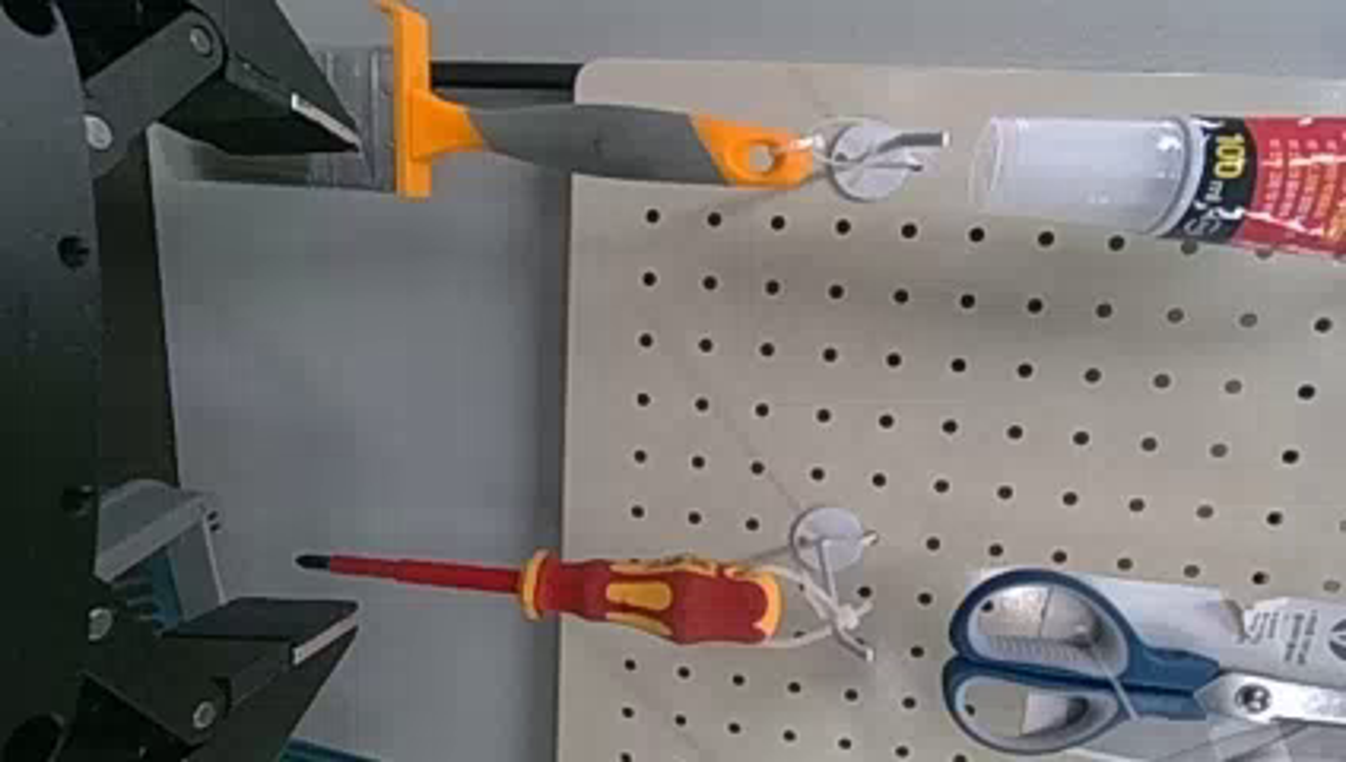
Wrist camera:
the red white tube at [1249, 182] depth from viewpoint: 20 centimetres
